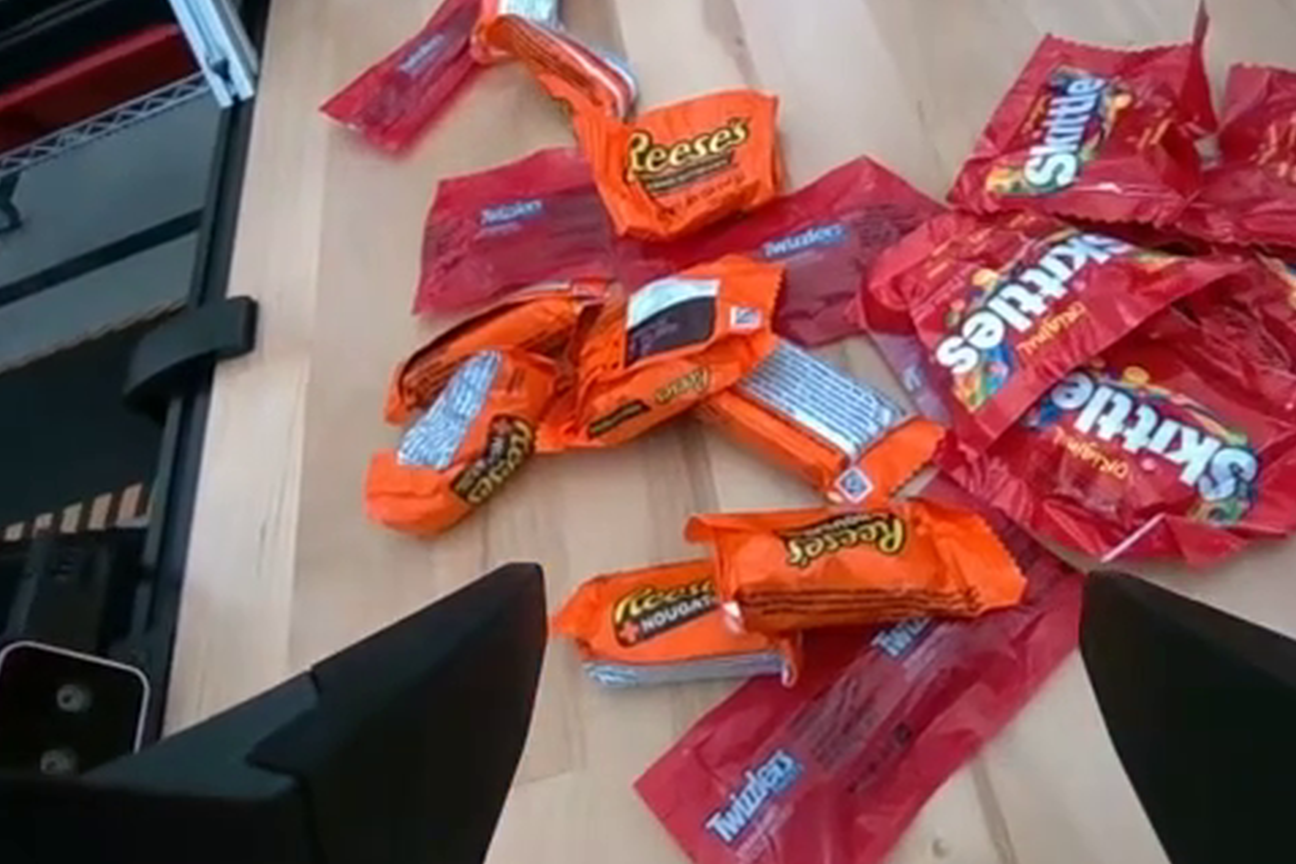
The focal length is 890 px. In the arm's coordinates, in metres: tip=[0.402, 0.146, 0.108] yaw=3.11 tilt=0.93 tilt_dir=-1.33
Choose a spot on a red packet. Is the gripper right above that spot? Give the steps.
Red packet: pixel (1085, 153)
Going straight down, the gripper lands at: (948, 755)
Error right in the image ≈ 0.059 m
Error up in the image ≈ 0.155 m
Image right, in the arm's axes = (cos(yaw), sin(yaw)) = (cos(3.11), sin(3.11)) = (-1.000, 0.032)
Image up, in the arm's axes = (-sin(yaw), cos(yaw)) = (-0.032, -1.000)
Move = error right * image right + error up * image up = 0.059 * (-1.000, 0.032) + 0.155 * (-0.032, -1.000) = (-0.064, -0.153) m
Target = tip + move = (0.402, 0.146) + (-0.064, -0.153) = (0.338, -0.007) m
Length of the move = sqrt((-0.064)^2 + (-0.153)^2) = 0.166 m
Lined up (within 0.02 m)? 0.166 >= 0.02, so no
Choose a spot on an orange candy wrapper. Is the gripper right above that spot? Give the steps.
Orange candy wrapper: pixel (819, 569)
Going straight down, the gripper lands at: (948, 755)
Error right in the image ≈ -0.020 m
Error up in the image ≈ 0.036 m
Image right, in the arm's axes = (cos(yaw), sin(yaw)) = (cos(3.11), sin(3.11)) = (-1.000, 0.032)
Image up, in the arm's axes = (-sin(yaw), cos(yaw)) = (-0.032, -1.000)
Move = error right * image right + error up * image up = -0.020 * (-1.000, 0.032) + 0.036 * (-0.032, -1.000) = (0.019, -0.037) m
Target = tip + move = (0.402, 0.146) + (0.019, -0.037) = (0.421, 0.109) m
Length of the move = sqrt(0.019^2 + (-0.037)^2) = 0.042 m
Lined up (within 0.02 m)? 0.042 >= 0.02, so no
